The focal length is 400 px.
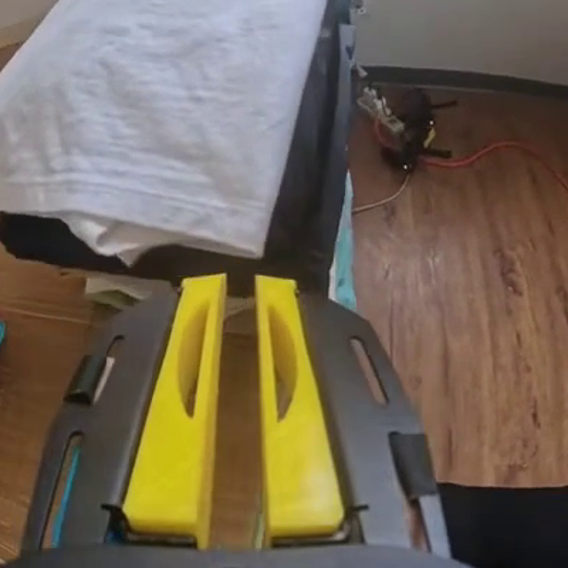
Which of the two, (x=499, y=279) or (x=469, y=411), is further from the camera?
(x=499, y=279)

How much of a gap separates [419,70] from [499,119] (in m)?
0.38

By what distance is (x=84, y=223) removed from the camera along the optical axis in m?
0.24

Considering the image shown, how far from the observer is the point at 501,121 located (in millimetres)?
1428

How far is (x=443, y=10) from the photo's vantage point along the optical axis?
1.21 m

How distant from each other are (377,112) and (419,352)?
0.89 meters

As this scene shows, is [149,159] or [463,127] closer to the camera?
[149,159]

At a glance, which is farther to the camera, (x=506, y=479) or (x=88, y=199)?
(x=506, y=479)

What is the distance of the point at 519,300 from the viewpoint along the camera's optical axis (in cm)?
108.7

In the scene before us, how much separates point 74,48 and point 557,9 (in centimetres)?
168.0

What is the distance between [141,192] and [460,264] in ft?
3.65

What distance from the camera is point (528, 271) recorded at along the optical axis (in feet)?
3.70

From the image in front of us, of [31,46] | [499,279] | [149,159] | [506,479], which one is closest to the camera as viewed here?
[149,159]

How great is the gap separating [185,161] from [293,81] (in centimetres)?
9.3

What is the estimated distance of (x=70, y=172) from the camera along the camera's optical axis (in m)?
0.25

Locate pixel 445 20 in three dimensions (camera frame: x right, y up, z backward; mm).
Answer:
(619, 965, -1242)

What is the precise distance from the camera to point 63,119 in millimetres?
260

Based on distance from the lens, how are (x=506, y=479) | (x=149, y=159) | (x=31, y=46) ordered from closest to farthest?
1. (x=149, y=159)
2. (x=31, y=46)
3. (x=506, y=479)

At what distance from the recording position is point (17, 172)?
0.27 m

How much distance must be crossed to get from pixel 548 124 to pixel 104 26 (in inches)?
69.50

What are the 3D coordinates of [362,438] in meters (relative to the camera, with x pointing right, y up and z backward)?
(0.016, -0.030, -0.075)

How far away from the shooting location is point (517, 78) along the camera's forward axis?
55.97 inches

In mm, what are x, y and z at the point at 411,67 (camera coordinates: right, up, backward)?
(530, 868, -1453)
